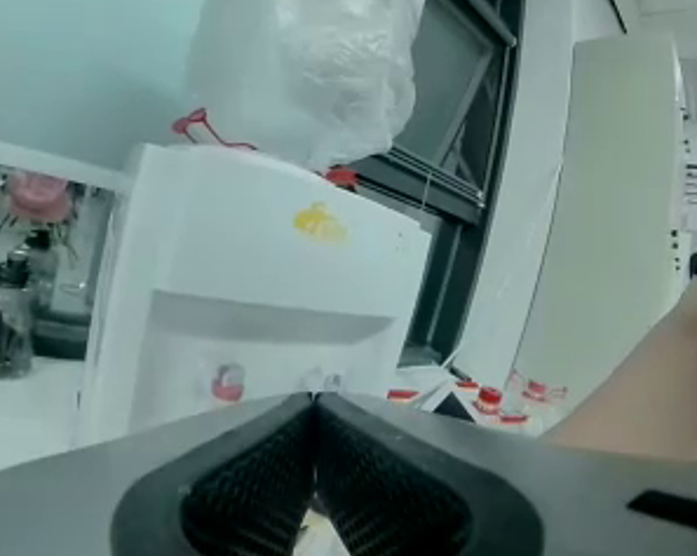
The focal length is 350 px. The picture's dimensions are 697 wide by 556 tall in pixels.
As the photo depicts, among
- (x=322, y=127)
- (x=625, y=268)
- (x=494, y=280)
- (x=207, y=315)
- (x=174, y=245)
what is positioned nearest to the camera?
(x=174, y=245)

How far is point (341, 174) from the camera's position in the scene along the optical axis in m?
0.453

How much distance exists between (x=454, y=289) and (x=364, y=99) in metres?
1.459

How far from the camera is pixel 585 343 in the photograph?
4.075 ft

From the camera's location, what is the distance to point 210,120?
33.5cm

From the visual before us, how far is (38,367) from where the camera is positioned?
607 millimetres

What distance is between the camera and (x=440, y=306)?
5.647 feet

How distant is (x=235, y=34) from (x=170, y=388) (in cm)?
33.9

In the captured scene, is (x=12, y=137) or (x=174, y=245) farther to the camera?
(x=12, y=137)

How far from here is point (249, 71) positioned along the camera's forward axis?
29.8 centimetres

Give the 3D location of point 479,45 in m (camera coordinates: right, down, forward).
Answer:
(0.676, -1.116, 1.473)

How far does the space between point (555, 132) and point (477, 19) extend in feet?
2.045

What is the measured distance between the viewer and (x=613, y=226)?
1.190 meters

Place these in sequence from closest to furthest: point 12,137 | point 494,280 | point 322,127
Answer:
point 322,127 < point 12,137 < point 494,280

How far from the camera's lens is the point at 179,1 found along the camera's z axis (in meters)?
0.687

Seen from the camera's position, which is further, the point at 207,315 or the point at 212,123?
the point at 212,123

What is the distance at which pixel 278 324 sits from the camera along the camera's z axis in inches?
12.16

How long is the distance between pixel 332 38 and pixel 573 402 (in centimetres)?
148.0

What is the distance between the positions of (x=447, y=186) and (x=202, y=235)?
130.1 centimetres

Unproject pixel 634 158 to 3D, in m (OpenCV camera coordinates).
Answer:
(1.111, -0.416, 1.126)

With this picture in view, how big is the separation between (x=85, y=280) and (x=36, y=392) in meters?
0.451

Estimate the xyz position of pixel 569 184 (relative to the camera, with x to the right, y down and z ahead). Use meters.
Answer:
(0.925, -0.363, 1.329)

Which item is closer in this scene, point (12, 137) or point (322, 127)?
point (322, 127)
